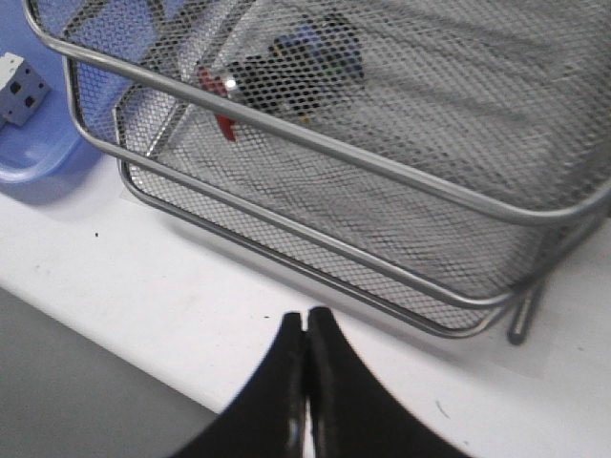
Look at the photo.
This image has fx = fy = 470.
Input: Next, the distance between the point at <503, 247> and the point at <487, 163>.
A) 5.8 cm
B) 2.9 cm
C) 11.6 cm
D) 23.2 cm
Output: C) 11.6 cm
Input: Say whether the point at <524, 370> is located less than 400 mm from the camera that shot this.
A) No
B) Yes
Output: B) Yes
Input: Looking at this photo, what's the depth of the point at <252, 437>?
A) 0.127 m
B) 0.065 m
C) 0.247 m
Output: B) 0.065 m
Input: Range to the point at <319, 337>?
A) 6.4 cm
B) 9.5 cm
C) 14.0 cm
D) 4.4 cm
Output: B) 9.5 cm
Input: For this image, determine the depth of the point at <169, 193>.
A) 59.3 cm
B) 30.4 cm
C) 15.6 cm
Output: B) 30.4 cm
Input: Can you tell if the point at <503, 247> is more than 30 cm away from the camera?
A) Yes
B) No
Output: B) No
